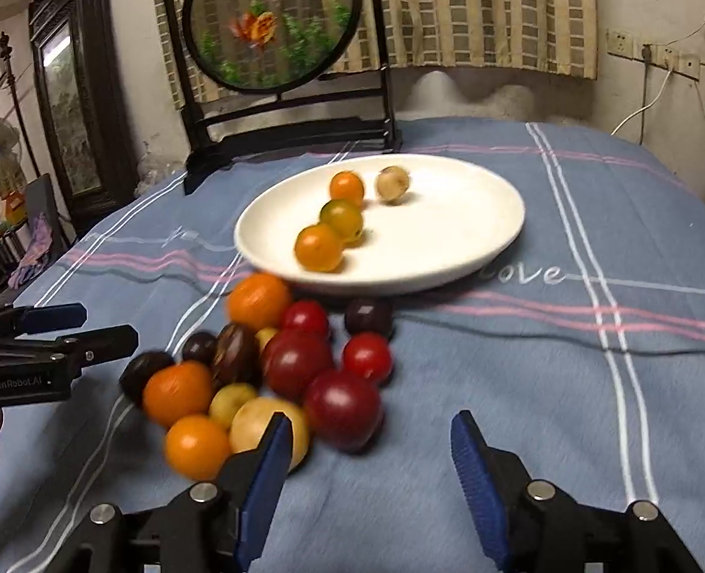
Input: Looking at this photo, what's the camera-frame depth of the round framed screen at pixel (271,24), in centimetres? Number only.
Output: 45.0
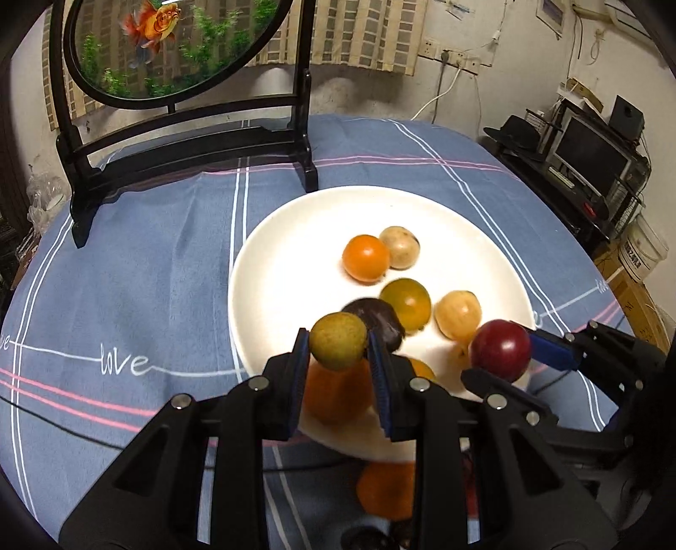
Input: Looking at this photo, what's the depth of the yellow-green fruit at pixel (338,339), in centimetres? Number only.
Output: 10.5
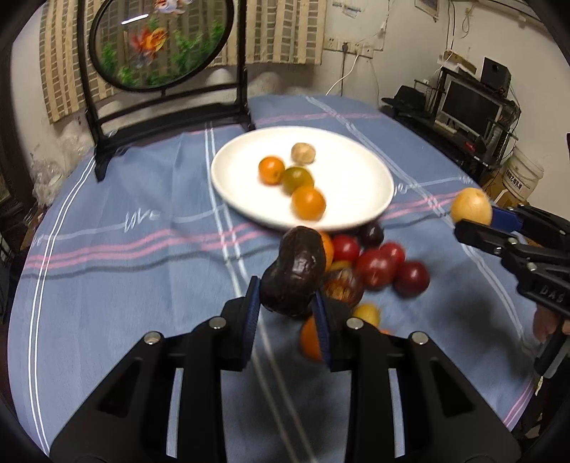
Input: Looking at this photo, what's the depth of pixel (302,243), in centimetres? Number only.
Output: 10.2
